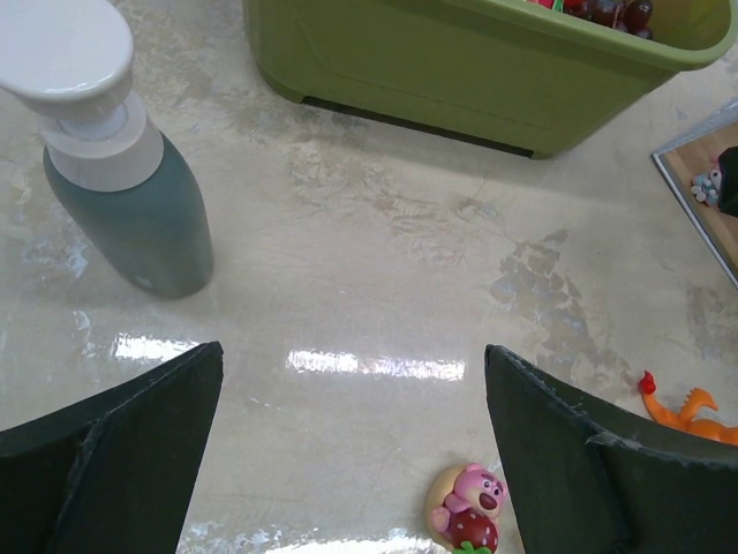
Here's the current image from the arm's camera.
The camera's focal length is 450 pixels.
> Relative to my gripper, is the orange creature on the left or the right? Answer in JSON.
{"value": "right"}
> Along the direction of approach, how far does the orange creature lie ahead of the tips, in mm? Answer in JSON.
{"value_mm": 70}
